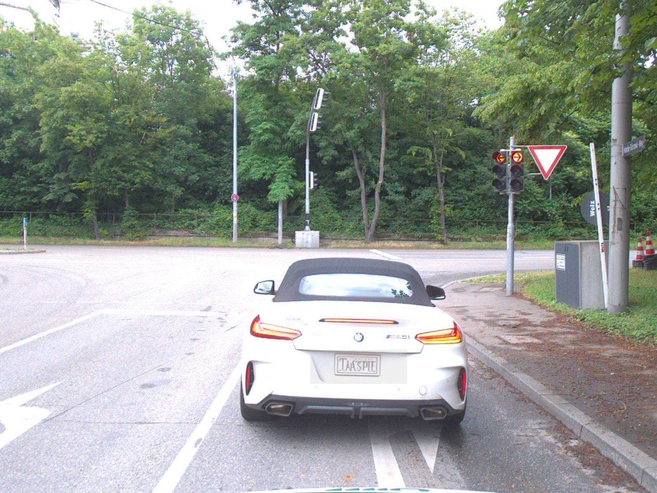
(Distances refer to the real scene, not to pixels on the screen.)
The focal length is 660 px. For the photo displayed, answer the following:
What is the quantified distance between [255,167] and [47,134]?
11741 millimetres

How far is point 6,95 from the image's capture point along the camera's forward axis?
38.3m

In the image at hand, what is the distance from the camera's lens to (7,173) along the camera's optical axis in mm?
44102

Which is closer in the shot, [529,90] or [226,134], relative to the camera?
[529,90]

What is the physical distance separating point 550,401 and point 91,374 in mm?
4755

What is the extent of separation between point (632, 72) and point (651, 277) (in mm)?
8939

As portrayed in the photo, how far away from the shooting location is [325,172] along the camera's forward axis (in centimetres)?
4390

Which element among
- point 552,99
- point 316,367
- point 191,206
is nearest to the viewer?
point 316,367

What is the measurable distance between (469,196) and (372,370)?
37.8m

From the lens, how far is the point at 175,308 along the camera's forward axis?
42.0 feet

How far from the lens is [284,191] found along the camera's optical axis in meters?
39.3

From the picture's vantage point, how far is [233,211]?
42.6 m

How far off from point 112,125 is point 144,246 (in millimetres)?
7523

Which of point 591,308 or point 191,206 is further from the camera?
point 191,206

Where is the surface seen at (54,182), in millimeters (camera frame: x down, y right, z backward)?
(-3613, -16155, -39438)

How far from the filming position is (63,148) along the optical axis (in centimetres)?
3812

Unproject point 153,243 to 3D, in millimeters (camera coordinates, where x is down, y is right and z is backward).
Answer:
(-145, -10256, -39164)

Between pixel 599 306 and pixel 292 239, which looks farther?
pixel 292 239

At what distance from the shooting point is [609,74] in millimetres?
10159

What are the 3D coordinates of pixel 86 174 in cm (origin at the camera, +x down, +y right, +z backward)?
(-403, -1420, -3923)

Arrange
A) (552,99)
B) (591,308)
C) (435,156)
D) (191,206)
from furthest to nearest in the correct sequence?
(191,206) → (435,156) → (552,99) → (591,308)

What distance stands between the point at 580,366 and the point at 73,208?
1534 inches

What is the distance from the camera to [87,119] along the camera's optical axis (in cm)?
3981
